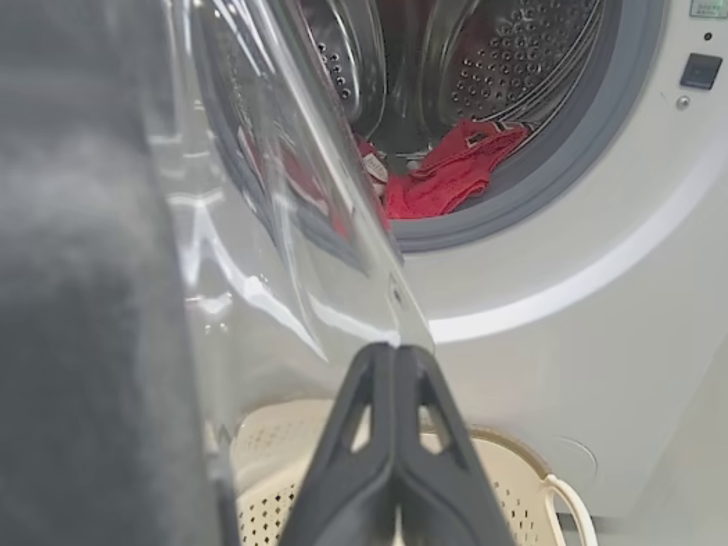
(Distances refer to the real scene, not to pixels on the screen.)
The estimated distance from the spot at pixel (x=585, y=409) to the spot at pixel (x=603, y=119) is 0.24 metres.
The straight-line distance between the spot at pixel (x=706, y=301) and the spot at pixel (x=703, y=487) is 0.32 metres.
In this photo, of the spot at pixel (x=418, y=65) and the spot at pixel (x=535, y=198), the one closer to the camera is the spot at pixel (x=535, y=198).
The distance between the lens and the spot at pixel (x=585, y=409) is 0.54 metres.
